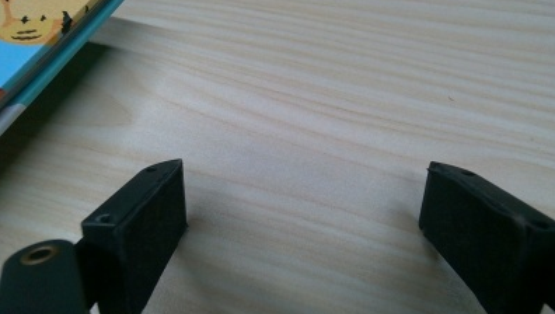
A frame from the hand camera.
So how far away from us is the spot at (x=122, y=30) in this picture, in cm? 14.7
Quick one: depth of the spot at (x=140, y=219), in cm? 6.3
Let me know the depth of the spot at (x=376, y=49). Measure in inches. 5.6
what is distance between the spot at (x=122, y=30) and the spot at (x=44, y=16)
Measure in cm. 4.5
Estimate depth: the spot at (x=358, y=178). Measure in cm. 11.0
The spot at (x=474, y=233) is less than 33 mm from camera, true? No
